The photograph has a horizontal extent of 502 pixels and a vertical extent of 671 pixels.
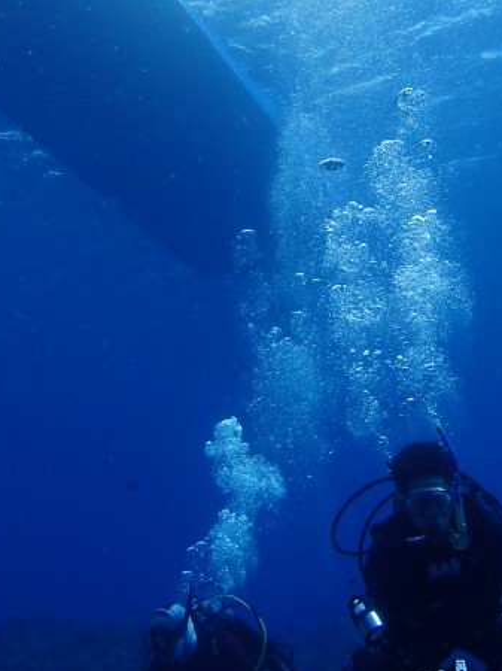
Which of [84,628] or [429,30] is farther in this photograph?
[84,628]

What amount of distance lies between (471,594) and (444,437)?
1029 mm

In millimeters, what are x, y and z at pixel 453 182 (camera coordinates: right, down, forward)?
(7367, -5541, 24912)

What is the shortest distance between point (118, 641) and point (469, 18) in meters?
18.6

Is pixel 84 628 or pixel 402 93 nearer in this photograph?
pixel 402 93

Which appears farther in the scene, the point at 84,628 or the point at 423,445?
the point at 84,628

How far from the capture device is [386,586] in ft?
17.0

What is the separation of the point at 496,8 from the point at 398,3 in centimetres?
278

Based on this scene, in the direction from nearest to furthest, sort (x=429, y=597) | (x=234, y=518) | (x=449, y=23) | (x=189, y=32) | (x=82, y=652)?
(x=429, y=597)
(x=189, y=32)
(x=449, y=23)
(x=82, y=652)
(x=234, y=518)

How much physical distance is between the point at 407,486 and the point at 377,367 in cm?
4355

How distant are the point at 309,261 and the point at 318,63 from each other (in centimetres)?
1067

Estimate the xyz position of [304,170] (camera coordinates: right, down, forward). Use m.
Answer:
(1.55, -4.74, 19.95)

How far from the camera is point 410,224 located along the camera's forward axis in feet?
92.4

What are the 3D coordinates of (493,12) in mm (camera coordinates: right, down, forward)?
(5750, -7615, 15639)

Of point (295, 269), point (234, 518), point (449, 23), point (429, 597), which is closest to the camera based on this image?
point (429, 597)

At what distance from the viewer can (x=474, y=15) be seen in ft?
51.1

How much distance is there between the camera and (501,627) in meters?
4.94

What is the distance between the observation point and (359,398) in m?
57.7

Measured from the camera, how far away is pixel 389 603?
519cm

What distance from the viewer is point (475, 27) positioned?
16.1 meters

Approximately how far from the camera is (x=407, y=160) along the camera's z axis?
75.1 feet

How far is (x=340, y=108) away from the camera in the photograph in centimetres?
1824

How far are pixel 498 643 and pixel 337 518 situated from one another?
130 cm
